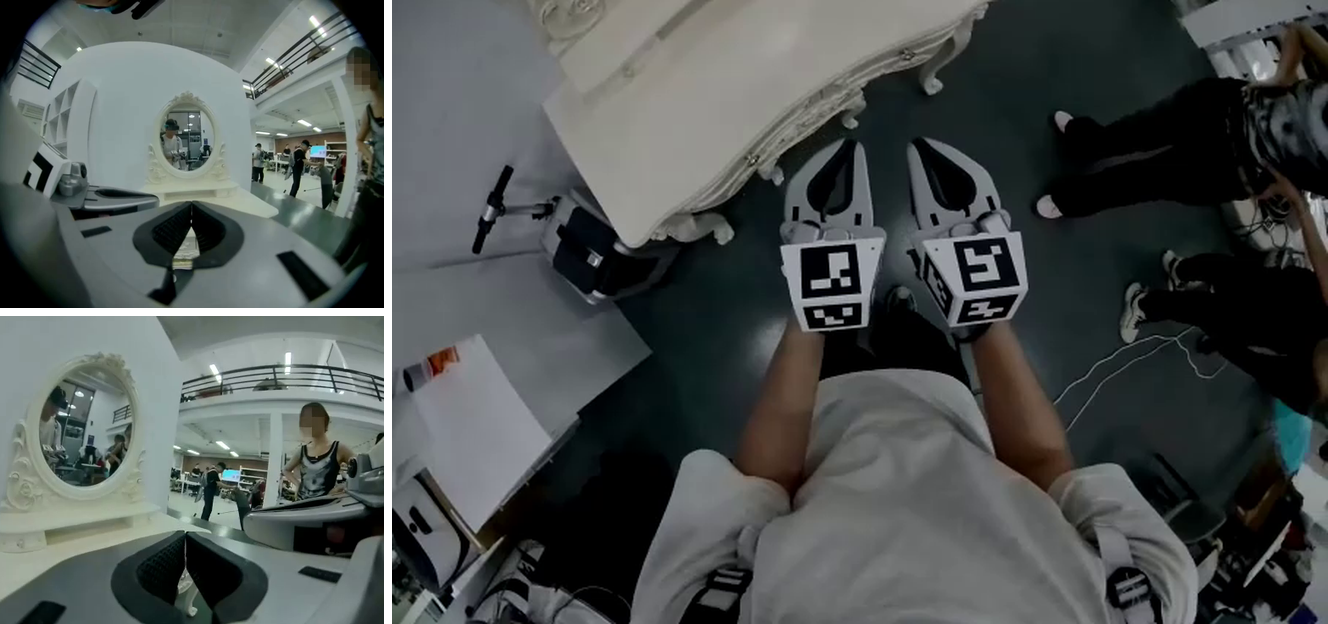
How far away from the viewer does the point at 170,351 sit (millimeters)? 810
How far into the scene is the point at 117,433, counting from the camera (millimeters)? 590
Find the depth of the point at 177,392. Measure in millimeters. 966
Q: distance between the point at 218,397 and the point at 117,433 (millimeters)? 2749
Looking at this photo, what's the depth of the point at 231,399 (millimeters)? 2530
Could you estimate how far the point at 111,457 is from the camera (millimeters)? 576
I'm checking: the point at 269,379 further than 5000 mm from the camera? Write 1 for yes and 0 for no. 0
